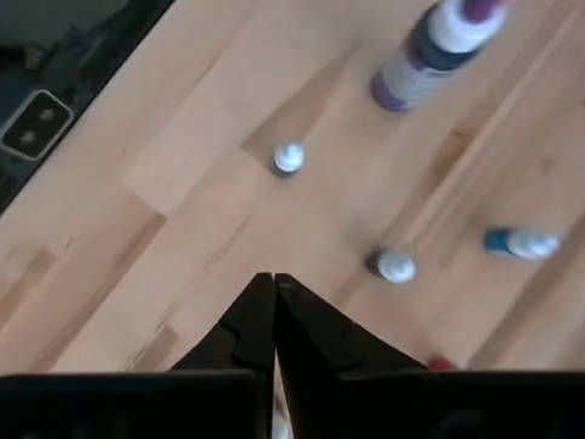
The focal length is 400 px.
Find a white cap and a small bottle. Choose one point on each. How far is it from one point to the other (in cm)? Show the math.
White cap: at (458, 35), depth ≈ 18.4 cm
Small bottle: at (529, 244), depth ≈ 23.1 cm
Offset in the image plane ≈ 12.2 cm
Depth offset = 23.1 - 18.4 = 4.7 cm
Straight-line distance = sqrt(offset in the image plane^2 + depth offset^2) = sqrt(12.2^2 + 4.7^2) = 13.1 cm
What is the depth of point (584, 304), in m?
0.267
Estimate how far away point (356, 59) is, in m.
0.277
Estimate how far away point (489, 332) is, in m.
0.267
